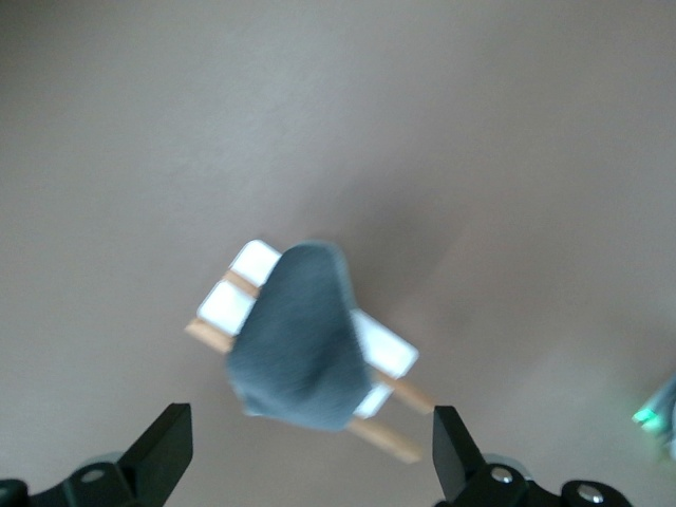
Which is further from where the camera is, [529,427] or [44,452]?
[529,427]

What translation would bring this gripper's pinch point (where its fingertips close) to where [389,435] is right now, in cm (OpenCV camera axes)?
(5.4, 9.9, 20.6)

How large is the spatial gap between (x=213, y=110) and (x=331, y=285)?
0.230 meters

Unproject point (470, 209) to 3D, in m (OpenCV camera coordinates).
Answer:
(0.153, -0.057, 0.482)

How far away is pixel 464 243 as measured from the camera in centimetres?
48.8

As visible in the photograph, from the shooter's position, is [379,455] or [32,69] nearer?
[32,69]

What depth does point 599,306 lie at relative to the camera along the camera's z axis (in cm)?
52.9

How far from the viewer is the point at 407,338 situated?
49.5 cm

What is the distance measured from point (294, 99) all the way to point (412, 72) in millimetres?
134

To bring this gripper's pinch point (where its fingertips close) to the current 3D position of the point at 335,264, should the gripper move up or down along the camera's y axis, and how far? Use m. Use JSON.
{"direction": "up", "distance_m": 0.057}

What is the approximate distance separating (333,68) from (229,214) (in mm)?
192

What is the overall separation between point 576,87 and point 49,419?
2.330 feet

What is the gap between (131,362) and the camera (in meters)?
0.451

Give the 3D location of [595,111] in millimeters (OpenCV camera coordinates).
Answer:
(305, -176, 487)

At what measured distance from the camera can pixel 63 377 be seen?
442mm

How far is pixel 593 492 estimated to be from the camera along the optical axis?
9.4 cm

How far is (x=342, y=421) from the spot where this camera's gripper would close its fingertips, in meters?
0.201

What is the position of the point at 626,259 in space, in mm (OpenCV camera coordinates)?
(369, 2, 524)

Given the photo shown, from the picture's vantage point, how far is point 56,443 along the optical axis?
452 mm

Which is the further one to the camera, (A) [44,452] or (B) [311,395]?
(A) [44,452]

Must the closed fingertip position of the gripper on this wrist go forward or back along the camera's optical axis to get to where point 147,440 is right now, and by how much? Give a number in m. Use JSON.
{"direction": "back", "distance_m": 0.043}

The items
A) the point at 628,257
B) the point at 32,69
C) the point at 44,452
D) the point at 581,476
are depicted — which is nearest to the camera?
the point at 32,69

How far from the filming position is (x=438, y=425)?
0.462 feet

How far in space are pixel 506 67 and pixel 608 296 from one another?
1.045 feet

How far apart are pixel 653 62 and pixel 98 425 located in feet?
2.537

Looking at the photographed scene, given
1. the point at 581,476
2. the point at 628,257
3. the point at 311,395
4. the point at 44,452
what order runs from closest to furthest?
the point at 311,395
the point at 44,452
the point at 628,257
the point at 581,476

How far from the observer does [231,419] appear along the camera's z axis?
0.478 m
